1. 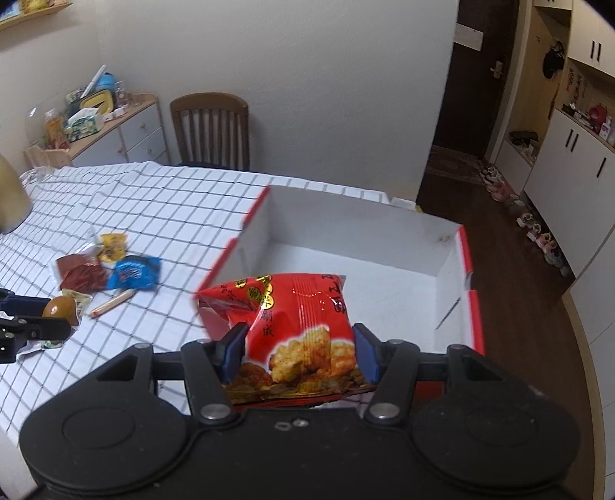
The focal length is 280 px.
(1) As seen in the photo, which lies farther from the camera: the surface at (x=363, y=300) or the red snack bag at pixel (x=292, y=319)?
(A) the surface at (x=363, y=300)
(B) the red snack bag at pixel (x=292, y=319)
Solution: (A)
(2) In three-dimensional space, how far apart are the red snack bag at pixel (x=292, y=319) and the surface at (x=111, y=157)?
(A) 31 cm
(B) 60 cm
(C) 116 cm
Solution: (C)
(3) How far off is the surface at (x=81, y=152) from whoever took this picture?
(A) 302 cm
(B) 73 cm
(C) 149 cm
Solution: (B)
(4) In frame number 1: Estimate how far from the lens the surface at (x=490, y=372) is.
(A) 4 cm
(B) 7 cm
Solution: (B)
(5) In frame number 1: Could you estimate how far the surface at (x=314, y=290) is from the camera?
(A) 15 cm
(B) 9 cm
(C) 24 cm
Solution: (A)
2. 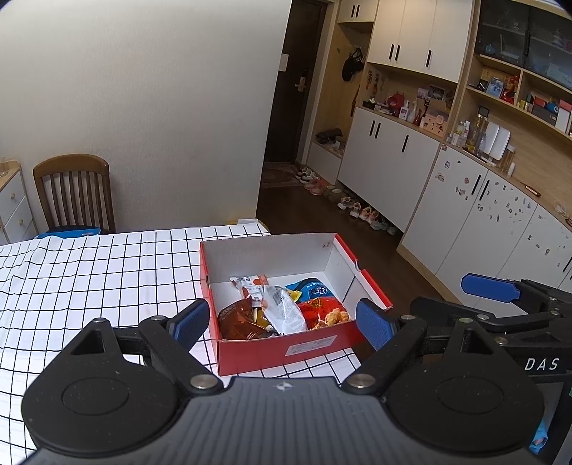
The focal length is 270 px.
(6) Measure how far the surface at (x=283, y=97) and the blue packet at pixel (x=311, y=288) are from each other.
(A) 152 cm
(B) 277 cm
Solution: (B)
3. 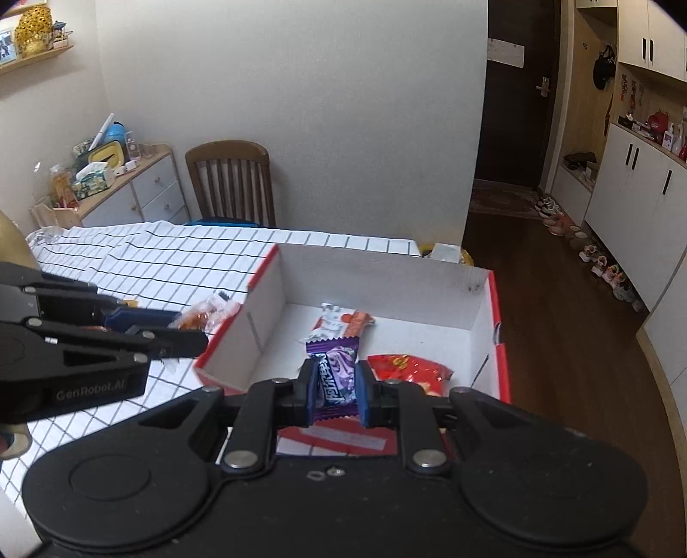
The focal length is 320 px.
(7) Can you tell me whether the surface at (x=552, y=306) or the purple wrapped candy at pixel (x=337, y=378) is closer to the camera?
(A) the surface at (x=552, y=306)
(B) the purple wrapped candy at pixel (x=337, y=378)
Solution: (B)
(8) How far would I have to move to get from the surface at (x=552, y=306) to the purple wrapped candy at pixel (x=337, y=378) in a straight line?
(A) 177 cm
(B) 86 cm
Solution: (A)
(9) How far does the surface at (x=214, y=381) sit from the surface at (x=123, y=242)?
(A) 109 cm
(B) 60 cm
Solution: (B)
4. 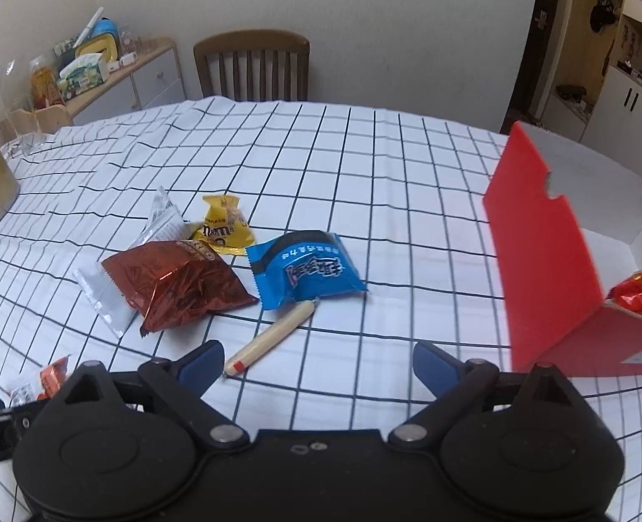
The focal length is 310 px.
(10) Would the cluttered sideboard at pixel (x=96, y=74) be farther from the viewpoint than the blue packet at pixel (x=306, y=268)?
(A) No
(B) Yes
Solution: (B)
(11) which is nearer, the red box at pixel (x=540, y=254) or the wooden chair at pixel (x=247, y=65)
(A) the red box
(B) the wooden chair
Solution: (A)
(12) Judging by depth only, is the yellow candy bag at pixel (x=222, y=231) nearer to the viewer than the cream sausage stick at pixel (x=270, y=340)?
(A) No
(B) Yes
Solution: (A)
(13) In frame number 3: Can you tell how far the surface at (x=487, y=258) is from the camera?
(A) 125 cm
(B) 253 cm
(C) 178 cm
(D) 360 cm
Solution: (C)
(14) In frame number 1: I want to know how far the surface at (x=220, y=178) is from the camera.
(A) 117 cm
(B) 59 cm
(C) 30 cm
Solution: (B)
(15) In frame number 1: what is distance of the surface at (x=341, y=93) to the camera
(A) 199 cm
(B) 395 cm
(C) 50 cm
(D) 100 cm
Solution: (D)
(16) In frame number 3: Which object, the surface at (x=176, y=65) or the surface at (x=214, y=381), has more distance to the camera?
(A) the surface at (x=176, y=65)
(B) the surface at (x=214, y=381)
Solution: (A)
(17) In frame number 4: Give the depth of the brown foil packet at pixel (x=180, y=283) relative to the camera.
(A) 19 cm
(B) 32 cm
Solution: (A)
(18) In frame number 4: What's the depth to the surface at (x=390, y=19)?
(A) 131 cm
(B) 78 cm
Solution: (B)
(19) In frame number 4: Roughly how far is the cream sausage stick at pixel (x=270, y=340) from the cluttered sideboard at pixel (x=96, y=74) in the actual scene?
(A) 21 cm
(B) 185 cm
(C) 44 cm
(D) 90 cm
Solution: (D)
